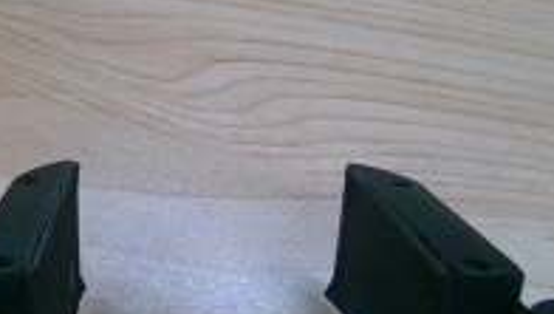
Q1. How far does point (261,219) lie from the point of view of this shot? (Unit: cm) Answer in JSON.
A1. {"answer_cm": 12.5}

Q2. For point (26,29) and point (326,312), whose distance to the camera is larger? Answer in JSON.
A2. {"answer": "point (26,29)"}

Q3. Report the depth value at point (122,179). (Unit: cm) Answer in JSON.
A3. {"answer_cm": 12.7}

